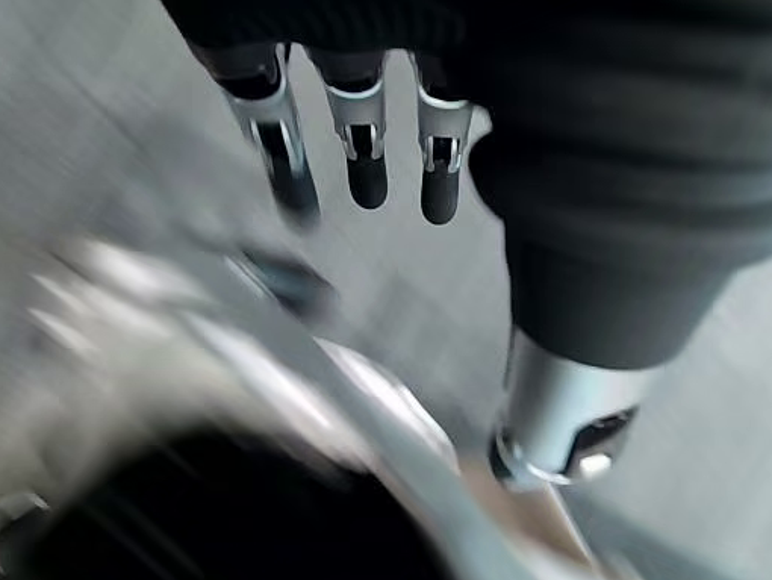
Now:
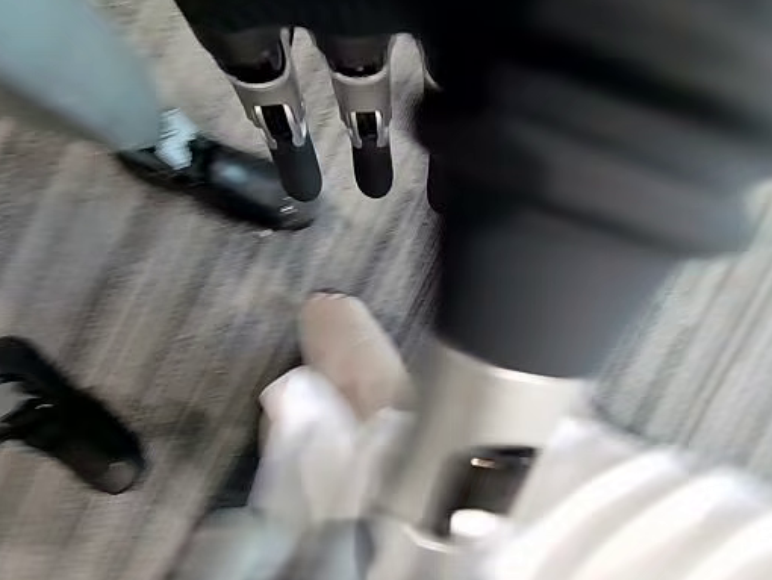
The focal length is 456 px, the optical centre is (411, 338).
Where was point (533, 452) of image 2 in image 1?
on the gripper
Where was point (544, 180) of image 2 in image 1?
on the gripper
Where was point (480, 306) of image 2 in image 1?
on the gripper
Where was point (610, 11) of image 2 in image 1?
on the gripper
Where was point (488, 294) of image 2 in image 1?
on the gripper
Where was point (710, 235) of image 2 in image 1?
on the gripper
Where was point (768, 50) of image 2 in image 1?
on the gripper
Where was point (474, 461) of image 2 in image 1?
on the gripper
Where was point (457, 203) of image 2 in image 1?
on the gripper
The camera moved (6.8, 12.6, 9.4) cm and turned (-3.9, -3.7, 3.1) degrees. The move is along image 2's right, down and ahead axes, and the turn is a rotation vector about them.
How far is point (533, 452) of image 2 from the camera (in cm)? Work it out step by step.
In image 1: it moves with the camera, so can't triangulate
Estimated depth ≈ 7.6 cm
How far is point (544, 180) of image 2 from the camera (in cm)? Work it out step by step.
In image 1: it moves with the camera, so can't triangulate
Estimated depth ≈ 5.6 cm
